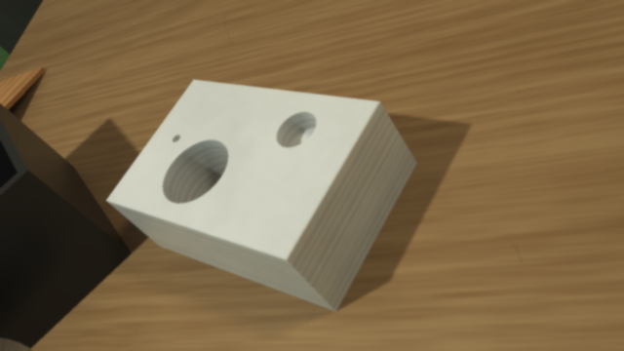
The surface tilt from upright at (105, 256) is 0°.
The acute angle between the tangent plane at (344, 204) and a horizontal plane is 90°.
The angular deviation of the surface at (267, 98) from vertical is 90°.
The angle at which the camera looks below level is 42°.
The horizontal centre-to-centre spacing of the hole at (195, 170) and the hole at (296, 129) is 2 in.
